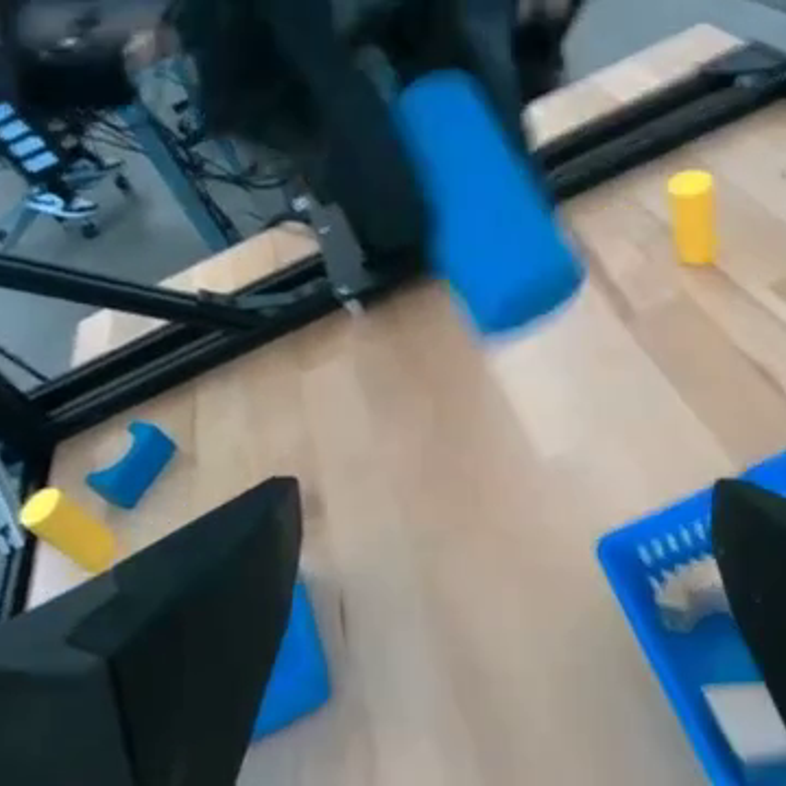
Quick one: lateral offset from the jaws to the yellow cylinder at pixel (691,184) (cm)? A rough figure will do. Right: 15 centimeters.
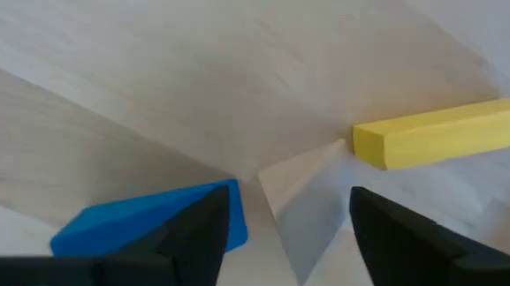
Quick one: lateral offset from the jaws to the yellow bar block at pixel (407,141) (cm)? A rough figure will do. Right: 4 centimeters.
